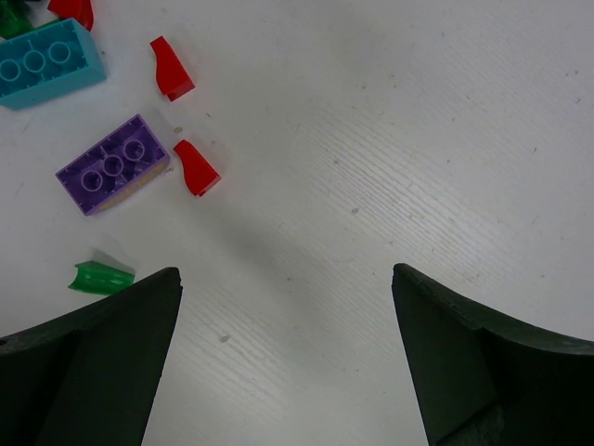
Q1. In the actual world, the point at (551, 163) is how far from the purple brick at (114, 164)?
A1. 11.4 inches.

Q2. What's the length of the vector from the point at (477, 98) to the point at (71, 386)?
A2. 10.5 inches.

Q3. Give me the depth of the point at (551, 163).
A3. 9.8 inches.

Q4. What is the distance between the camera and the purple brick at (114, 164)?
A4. 9.0 inches.

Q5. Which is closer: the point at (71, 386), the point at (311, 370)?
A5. The point at (71, 386).

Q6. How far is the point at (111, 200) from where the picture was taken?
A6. 9.0 inches.

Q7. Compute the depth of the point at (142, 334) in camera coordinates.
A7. 4.4 inches.

